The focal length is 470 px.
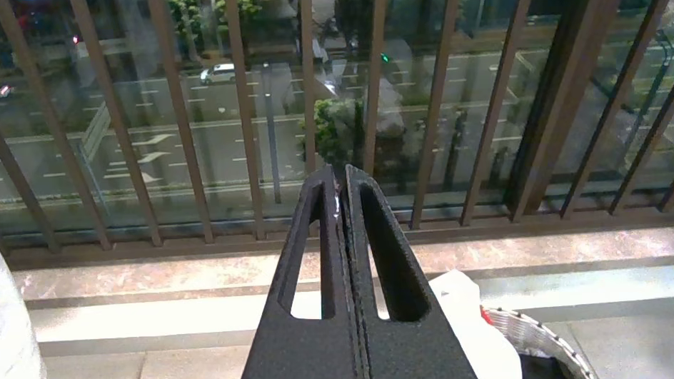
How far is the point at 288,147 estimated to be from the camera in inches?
39.84

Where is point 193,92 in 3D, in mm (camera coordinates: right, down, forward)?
(-283, -190, 889)

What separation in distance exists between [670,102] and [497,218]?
0.430 m

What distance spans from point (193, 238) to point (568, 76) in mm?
905

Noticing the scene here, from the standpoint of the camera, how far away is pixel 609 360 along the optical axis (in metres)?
1.278

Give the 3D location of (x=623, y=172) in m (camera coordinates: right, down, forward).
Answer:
(0.697, -0.041, 1.194)

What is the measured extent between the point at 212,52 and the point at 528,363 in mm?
845

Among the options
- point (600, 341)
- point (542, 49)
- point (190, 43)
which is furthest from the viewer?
point (600, 341)

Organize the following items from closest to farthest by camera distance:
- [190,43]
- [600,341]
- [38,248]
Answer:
[190,43] < [38,248] < [600,341]

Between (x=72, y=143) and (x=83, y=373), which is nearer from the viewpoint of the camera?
(x=72, y=143)

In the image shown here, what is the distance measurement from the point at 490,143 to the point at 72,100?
0.876 metres

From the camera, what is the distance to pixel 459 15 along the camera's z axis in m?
0.864

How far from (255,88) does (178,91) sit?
0.149m

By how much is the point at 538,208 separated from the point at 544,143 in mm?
235

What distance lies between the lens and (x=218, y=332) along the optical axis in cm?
123.0

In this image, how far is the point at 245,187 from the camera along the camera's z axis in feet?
3.531

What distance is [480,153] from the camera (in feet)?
3.502

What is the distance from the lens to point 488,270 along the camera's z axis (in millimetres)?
1165

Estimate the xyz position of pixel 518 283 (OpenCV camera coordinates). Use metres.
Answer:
(0.475, 0.249, 1.259)

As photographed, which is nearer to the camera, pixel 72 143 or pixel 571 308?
pixel 72 143

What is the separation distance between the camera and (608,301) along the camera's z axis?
132.8cm

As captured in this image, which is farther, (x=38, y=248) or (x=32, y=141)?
(x=38, y=248)

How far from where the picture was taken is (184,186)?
3.451 feet
